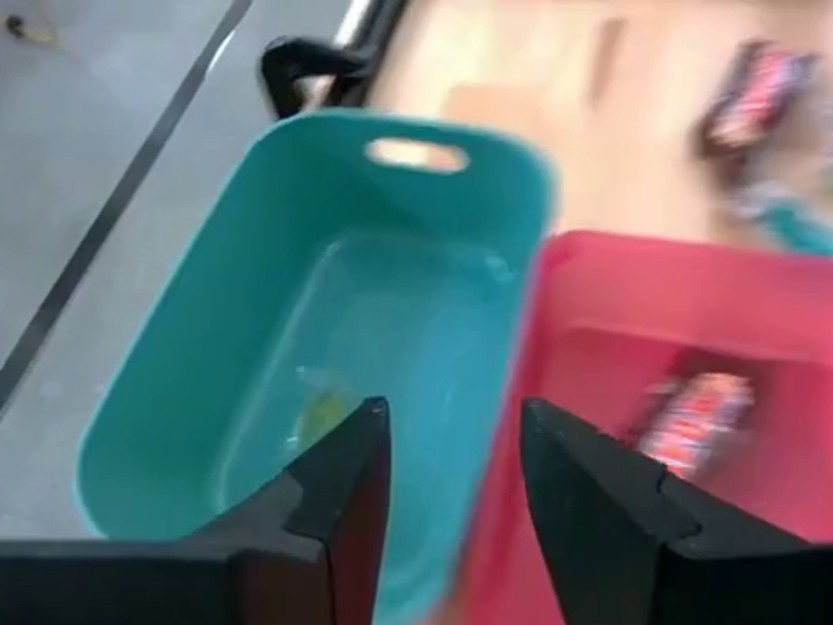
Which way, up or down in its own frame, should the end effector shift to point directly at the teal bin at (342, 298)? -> Down.
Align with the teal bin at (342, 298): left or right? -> Left.
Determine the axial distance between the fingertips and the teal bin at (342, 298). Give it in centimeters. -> 19.4 cm.
